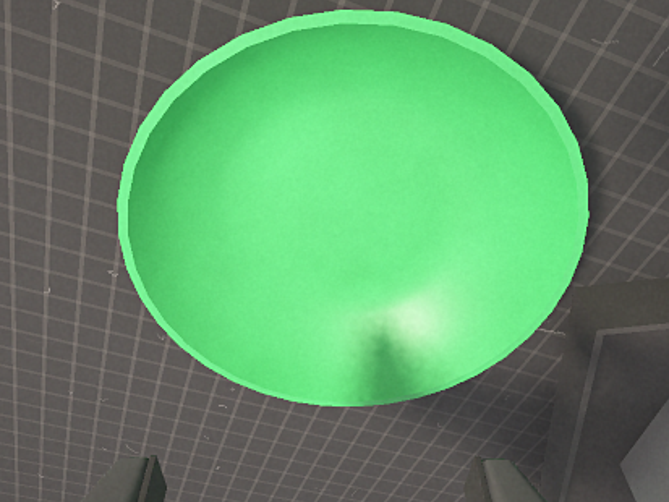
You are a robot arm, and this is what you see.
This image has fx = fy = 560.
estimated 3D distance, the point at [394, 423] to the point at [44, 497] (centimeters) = 22
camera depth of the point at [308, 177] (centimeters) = 20
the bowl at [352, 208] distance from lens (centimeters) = 21
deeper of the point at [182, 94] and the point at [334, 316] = point at [334, 316]
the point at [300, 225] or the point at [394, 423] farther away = point at [394, 423]
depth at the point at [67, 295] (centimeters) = 23
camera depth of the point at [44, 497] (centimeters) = 33
